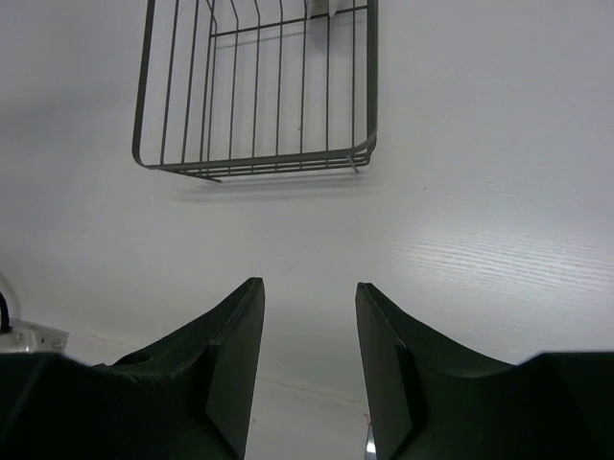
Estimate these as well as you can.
**From the camera's point of view, is the surface at (276,302) more than 0.6 m away? (Y/N)**
N

**Based on this photo, what's the distance between the surface at (276,302) and the surface at (195,374), in metres? Tell me briefly.**
Close to 0.369 m.

**Find the distance between the surface at (164,362) and the camera. In metres, please. Tell me briefly.**
About 0.069 m from the camera.

**Tell me the depth offset from the surface at (195,374) to the surface at (248,82). In metres, please. Answer in a sentence.**
It's 0.416 m deeper.

**Tell me how far into the scene the surface at (340,283) sits, measured from the camera. In metres, please. Tell me briefly.**
Somewhere near 0.411 m.

**From this vantage point, how far off is the surface at (537,301), in metres? Tell me briefly.**
About 0.354 m.

**Can you measure the surface at (164,362) to the surface at (248,82), in metres? Tell me briefly.**
About 0.467 m.

